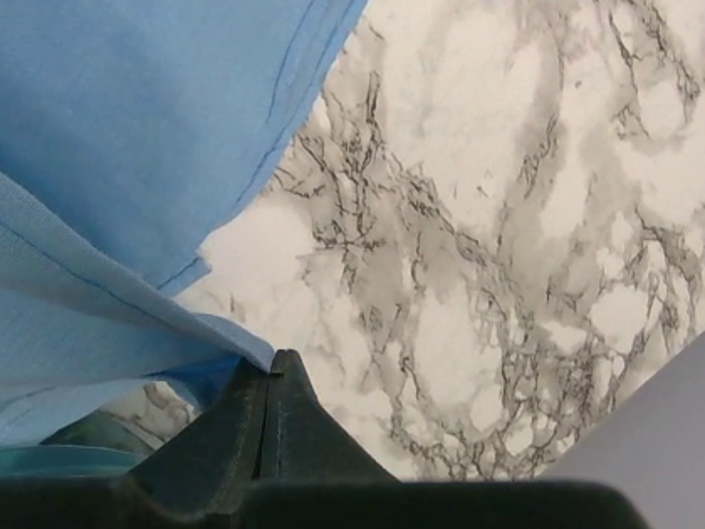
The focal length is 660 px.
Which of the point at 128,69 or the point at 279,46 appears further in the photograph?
the point at 279,46

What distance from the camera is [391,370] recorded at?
0.343 meters

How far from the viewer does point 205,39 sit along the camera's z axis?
0.753ft

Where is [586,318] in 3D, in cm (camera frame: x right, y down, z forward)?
(13.8, 3.2, 40.1)

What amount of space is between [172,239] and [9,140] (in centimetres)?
6.8

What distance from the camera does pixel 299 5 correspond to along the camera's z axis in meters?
0.242

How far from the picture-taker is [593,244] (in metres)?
0.377

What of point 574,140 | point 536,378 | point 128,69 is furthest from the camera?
point 536,378

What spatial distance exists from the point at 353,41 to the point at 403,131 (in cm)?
4.7

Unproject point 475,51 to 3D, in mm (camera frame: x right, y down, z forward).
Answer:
(53, -93, 292)

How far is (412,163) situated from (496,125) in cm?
4.6

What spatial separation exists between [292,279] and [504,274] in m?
0.122

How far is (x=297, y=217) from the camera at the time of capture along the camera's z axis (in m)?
0.283

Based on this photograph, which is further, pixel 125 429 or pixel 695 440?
pixel 695 440

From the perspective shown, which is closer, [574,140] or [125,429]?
[125,429]

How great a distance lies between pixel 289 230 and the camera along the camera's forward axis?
28.3 cm

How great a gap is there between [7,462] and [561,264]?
0.288 meters

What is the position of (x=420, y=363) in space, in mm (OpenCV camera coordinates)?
(35, 52, 351)

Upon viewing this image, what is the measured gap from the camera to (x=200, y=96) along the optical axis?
0.775 feet

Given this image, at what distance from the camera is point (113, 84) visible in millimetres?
219

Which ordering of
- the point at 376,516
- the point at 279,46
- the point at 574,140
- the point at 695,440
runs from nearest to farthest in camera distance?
the point at 376,516 → the point at 279,46 → the point at 574,140 → the point at 695,440

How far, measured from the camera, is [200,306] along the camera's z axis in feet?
0.909

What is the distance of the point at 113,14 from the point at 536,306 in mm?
266
